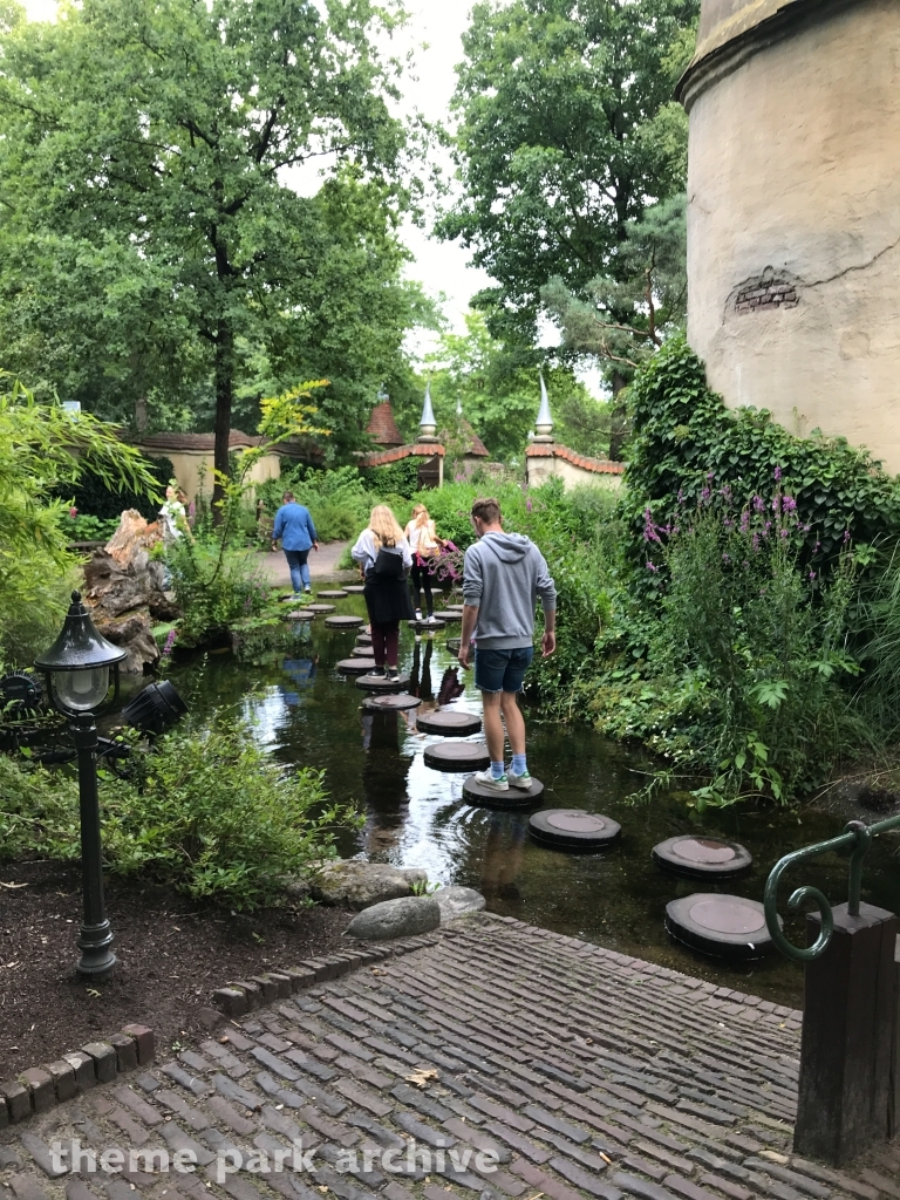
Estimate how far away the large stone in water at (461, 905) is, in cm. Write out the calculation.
Endpoints: (440, 914), (485, 898)
True size ≈ 24.8 cm
Size in the image = √((485 − 440)² + (914 − 898)²) = 48 px
Focal length ≈ 880 px
Distance from the camera = focal length × true size ÷ size in the image = 880 × 24.8 ÷ 48 = 454.7 cm
